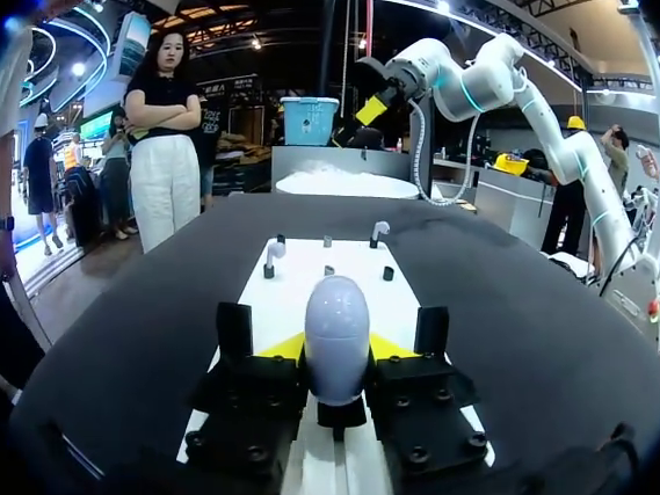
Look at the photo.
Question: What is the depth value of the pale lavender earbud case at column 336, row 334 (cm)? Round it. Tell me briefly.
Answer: 8 cm, roughly.

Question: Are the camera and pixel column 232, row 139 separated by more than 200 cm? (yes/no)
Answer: Yes

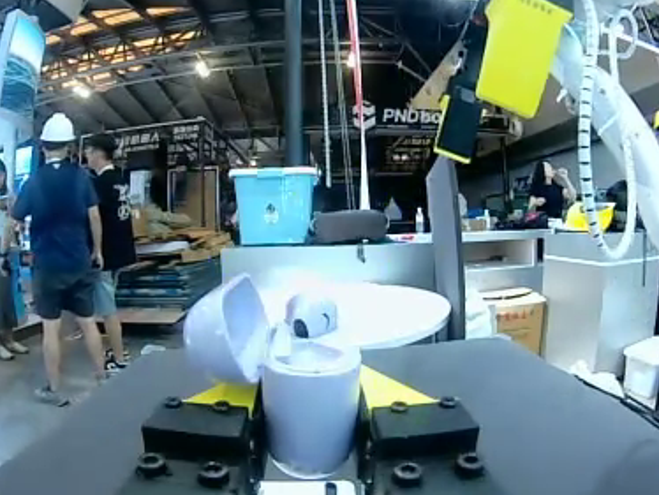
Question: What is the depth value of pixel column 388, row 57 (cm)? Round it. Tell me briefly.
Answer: 521 cm, roughly.

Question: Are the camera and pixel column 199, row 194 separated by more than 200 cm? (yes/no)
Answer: Yes

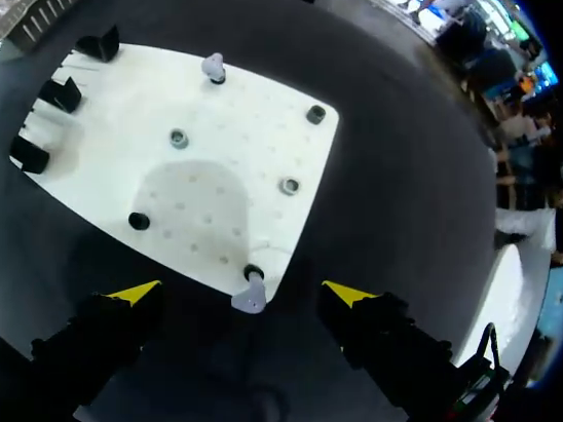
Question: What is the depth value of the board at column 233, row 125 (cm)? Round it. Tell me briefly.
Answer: 14 cm, roughly.

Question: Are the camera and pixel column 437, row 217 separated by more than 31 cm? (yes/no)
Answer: No

